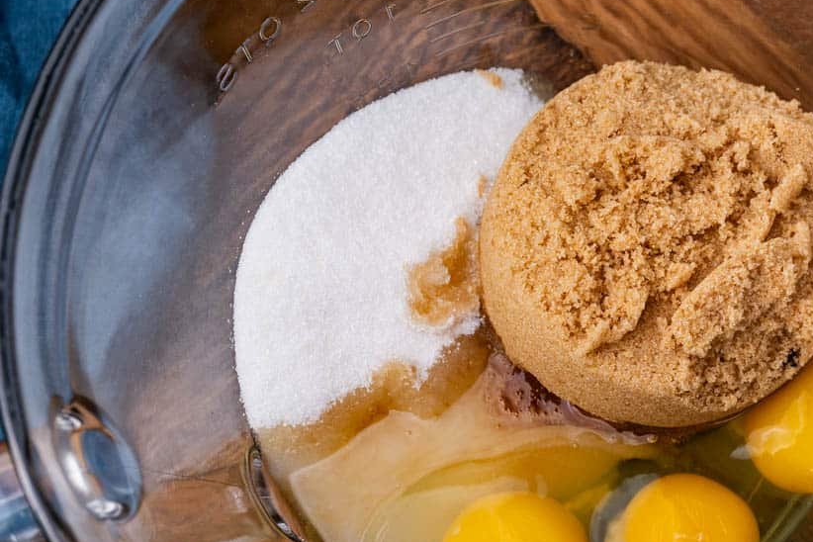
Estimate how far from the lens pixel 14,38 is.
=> 530 mm.
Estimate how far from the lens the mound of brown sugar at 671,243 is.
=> 438 mm.
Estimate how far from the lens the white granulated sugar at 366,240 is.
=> 471 mm.
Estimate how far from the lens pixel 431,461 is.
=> 472 mm.
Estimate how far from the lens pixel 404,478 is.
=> 471 mm.
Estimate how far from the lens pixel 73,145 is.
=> 424 mm.
